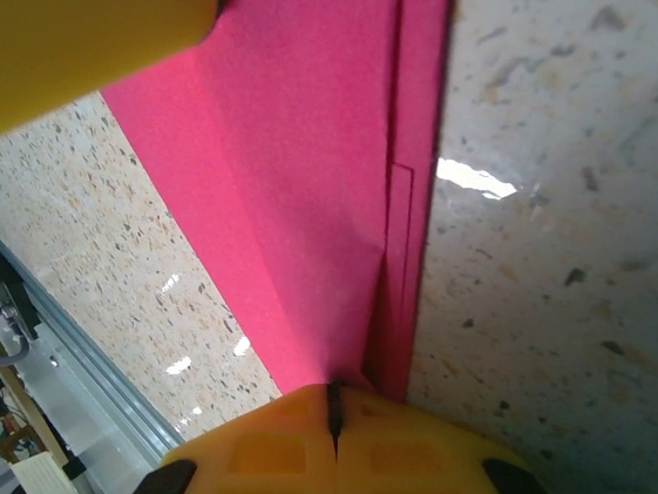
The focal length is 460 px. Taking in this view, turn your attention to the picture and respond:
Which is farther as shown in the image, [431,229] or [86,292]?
[86,292]

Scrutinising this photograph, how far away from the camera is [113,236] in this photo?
0.148 m

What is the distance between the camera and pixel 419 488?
57 millimetres

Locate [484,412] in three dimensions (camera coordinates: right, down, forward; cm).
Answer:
(2.3, 2.5, 6.9)

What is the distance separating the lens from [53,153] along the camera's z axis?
152 mm

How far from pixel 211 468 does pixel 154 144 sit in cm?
6.7

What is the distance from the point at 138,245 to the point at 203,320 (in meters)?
0.031

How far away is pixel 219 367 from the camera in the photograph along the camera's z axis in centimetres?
13.5

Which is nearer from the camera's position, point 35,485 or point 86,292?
point 86,292

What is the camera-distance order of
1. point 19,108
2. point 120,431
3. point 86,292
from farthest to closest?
1. point 120,431
2. point 86,292
3. point 19,108

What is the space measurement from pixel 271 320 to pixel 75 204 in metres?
0.103

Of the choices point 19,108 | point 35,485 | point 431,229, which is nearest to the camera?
point 19,108

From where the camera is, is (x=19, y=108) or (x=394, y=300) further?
(x=394, y=300)

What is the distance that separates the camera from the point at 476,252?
57mm

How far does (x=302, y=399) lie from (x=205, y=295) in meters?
0.047

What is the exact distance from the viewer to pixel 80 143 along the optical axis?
0.131 m

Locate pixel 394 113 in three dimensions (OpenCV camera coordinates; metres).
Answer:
(0.008, -0.016, 0.055)

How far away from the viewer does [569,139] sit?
4.4 centimetres

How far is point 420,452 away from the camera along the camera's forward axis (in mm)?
70

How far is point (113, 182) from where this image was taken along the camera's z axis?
12.7cm

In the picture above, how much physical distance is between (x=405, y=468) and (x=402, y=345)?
0.018 m

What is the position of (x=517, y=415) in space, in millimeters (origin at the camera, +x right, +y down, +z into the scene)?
(27, 24, 64)
